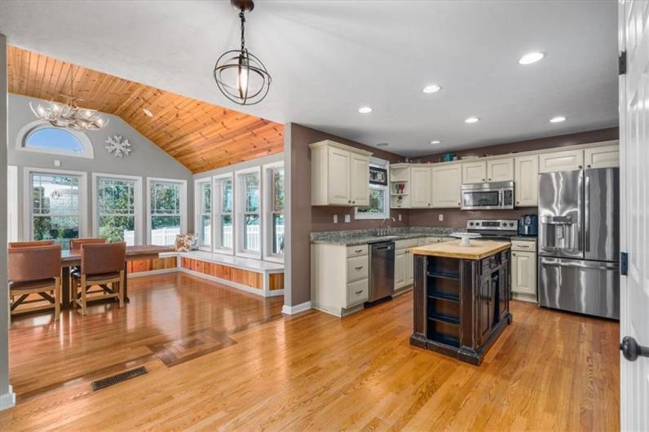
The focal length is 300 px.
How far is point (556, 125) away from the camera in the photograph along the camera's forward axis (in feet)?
13.2

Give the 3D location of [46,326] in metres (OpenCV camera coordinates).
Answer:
(-3.20, 1.28, 3.45)

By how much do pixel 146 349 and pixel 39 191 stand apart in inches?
185

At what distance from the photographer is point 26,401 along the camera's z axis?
2.05 m

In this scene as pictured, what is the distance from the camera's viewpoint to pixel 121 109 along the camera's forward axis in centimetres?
589

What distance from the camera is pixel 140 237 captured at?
22.0ft

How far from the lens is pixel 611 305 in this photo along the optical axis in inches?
136

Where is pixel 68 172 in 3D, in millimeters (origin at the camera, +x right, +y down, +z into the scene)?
(-4873, -832, 5699)

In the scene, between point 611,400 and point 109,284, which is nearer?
point 611,400

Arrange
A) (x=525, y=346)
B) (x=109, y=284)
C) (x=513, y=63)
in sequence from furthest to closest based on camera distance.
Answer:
(x=109, y=284) > (x=525, y=346) > (x=513, y=63)

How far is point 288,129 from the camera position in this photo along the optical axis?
3.94m

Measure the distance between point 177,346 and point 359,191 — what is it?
9.89 feet

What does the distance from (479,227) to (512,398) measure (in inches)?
140

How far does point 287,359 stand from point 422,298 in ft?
4.51

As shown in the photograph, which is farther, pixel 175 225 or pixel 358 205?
pixel 175 225

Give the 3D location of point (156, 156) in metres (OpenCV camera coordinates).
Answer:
(-3.82, -1.35, 6.81)

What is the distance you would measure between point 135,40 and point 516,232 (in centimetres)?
535

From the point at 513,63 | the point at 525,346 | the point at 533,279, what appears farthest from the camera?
the point at 533,279

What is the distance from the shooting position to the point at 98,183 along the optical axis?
6.06 metres

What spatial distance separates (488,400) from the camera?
2047 mm

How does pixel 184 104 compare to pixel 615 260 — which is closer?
pixel 615 260

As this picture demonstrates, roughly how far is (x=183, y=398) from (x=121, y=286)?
9.41 feet

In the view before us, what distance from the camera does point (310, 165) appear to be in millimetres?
4172
